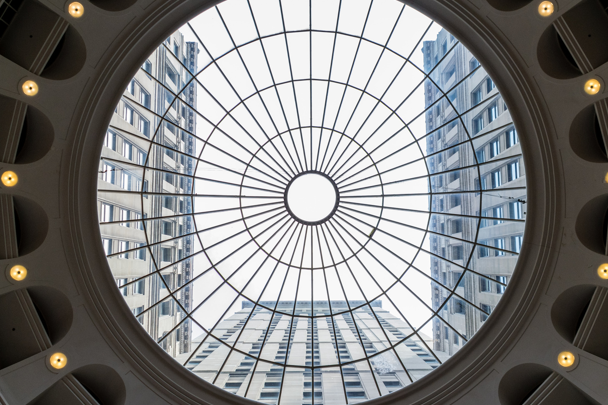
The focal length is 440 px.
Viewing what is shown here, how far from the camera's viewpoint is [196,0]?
46.7ft

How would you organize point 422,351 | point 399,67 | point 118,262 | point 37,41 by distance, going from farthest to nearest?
point 118,262
point 422,351
point 399,67
point 37,41

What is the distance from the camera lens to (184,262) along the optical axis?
22107mm

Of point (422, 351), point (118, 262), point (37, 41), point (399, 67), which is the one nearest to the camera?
point (37, 41)

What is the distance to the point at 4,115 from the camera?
13468 mm

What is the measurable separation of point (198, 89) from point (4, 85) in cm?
638

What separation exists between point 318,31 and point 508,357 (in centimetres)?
1319

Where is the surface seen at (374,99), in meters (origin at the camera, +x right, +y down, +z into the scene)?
(2.67, -3.91, 16.59)

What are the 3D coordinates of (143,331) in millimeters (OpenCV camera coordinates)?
(-5711, 4591, 16030)

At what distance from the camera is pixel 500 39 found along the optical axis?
1386 cm

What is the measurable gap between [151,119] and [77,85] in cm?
1495

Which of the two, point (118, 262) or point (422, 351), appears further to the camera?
point (118, 262)

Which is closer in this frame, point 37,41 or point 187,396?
point 37,41

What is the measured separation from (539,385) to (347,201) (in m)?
9.33

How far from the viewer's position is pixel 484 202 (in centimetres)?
2918

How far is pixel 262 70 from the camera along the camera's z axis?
1623cm

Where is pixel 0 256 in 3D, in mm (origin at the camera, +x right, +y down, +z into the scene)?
(-9479, 1683, 14079)

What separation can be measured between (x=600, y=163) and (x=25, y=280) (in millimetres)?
18145

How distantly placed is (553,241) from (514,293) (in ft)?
7.50

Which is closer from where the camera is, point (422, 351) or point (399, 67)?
point (399, 67)

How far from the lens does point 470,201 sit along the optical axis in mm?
26882

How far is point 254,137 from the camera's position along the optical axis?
54.9 ft

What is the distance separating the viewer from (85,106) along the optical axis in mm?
14526
